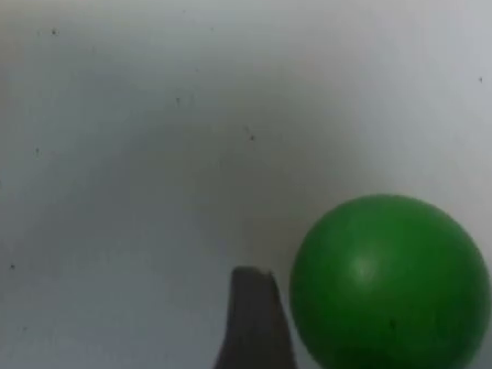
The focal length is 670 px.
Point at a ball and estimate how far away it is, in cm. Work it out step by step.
Position in the image: (391, 285)
Opposite edges: (291, 287), (489, 287)
Size in the image = 489 − 291 = 198 px
True size ≈ 4.3 cm
Distance from the camera = focal length × true size ÷ size in the image = 670 × 4.3 ÷ 198 = 14.6 cm
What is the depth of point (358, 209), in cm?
15.4
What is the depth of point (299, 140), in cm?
18.8
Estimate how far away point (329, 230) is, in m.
0.15
